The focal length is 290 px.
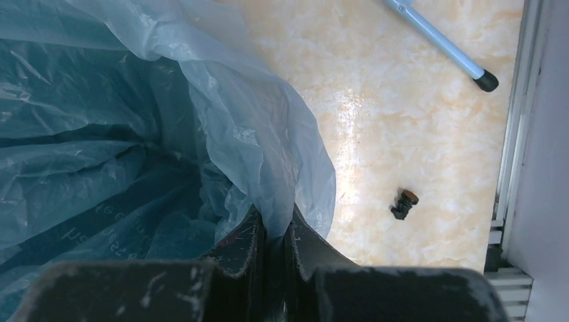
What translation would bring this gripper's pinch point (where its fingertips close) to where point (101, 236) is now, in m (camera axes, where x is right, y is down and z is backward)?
(-0.154, 0.043, -0.098)

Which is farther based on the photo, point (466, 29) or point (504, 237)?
point (504, 237)

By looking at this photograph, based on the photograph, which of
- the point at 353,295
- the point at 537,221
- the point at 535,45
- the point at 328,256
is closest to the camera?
the point at 353,295

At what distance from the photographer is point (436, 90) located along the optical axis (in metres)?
0.368

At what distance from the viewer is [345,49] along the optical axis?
0.356 m

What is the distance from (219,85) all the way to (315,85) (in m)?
0.251

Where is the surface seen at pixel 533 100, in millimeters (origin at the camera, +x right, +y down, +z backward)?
(346, -86, -399)

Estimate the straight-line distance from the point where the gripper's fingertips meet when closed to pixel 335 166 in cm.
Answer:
25.9

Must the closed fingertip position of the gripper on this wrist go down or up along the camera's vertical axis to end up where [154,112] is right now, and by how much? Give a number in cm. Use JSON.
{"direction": "up", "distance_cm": 7.6}

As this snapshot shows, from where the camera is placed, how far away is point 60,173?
0.848 feet

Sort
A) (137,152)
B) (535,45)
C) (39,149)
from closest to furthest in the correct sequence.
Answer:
(39,149) → (137,152) → (535,45)

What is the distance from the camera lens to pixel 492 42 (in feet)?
1.152

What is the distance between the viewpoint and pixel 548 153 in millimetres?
396

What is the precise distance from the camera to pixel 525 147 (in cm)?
43.0

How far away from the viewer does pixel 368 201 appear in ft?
1.348

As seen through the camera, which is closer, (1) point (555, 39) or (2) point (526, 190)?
(1) point (555, 39)

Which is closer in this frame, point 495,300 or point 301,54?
point 495,300

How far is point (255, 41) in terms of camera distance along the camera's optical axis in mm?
355

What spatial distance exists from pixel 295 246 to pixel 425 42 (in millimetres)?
360

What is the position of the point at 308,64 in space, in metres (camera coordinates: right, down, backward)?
(0.030, -0.123, -0.361)

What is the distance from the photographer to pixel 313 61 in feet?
1.181

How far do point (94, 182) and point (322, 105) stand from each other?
0.878 feet

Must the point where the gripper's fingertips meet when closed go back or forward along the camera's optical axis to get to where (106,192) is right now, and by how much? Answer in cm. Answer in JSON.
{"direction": "forward", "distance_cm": 12.8}

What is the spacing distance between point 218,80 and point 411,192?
0.346m

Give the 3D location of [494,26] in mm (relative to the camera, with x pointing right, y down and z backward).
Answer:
(254, -165, -346)

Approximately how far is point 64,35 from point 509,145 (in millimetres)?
550

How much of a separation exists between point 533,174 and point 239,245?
509mm
